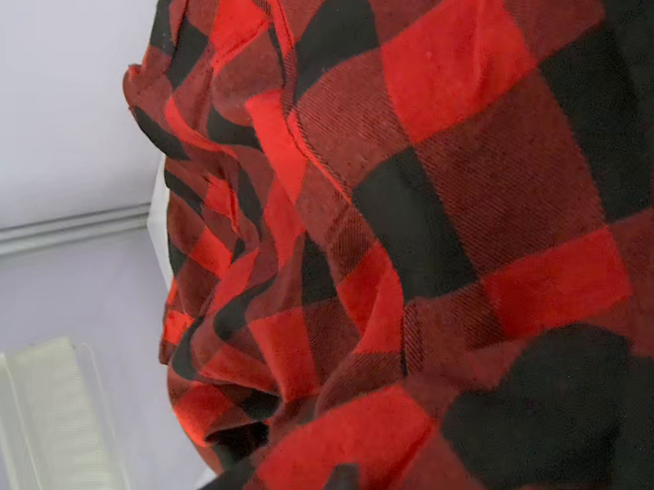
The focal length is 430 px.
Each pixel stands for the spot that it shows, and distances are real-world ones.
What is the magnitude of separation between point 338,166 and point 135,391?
0.683 meters

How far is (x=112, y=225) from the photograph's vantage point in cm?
75.0

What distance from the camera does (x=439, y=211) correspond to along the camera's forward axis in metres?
0.110

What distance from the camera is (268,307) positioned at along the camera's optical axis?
20.7cm

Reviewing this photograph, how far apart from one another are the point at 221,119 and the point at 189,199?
151 millimetres

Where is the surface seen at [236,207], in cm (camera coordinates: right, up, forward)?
(-6.0, 2.5, 31.4)

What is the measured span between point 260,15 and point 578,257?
0.163 meters

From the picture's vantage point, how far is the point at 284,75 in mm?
171

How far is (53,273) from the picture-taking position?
28.39 inches

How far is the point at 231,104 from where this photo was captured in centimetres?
21.3

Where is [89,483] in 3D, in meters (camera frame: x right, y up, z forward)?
(-0.268, -0.259, 0.551)

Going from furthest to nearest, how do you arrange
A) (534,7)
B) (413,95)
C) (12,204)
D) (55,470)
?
(12,204) > (55,470) > (413,95) > (534,7)

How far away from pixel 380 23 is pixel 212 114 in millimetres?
136

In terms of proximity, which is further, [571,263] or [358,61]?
[358,61]

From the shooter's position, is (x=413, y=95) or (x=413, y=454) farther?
(x=413, y=95)

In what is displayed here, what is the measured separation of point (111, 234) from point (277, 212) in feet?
2.031

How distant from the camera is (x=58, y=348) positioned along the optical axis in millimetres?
579

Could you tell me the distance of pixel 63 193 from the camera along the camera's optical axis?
63.2 centimetres

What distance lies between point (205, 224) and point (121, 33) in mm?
172

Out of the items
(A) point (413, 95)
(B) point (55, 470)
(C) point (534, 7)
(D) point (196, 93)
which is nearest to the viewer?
(C) point (534, 7)

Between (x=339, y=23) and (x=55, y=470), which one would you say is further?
(x=55, y=470)

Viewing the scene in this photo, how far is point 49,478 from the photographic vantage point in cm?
53.0

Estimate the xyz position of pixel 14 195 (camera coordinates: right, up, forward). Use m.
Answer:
(-0.374, 0.058, 0.595)
